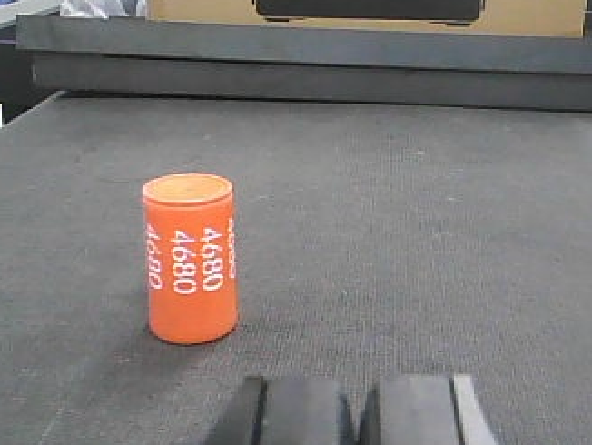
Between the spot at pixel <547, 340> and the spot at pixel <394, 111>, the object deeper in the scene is the spot at pixel <394, 111>.
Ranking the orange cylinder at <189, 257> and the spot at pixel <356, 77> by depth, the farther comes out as the spot at pixel <356, 77>.
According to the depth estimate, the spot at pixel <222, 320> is 0.463 m from the camera.
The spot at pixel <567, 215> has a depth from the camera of 0.644 m.
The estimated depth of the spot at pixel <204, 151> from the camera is 0.778 m.
